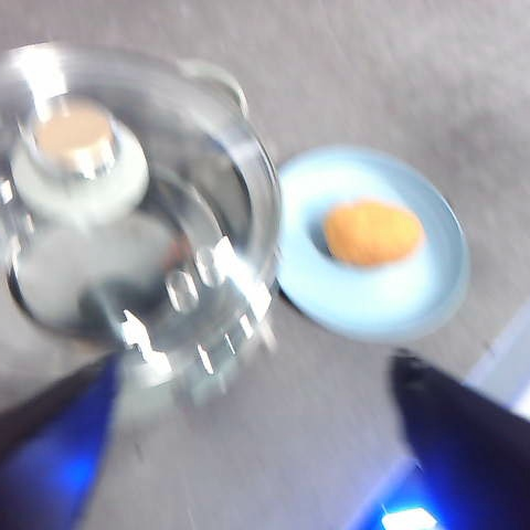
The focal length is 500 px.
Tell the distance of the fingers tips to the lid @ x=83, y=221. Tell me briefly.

The straight-line distance between the gripper tips and the lid @ x=83, y=221 is 18.6 cm.

